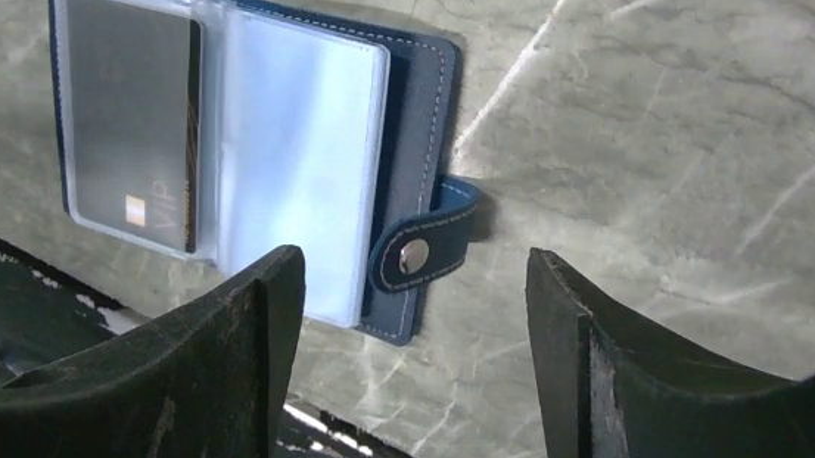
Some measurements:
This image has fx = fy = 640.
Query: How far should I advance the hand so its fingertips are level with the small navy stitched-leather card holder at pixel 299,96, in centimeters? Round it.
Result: 6 cm
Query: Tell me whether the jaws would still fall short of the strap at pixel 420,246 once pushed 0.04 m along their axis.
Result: No
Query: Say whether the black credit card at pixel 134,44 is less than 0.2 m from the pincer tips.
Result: Yes
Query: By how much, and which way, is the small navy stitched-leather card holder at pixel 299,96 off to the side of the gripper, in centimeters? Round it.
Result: 4 cm left
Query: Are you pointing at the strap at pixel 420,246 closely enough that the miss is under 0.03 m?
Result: Yes
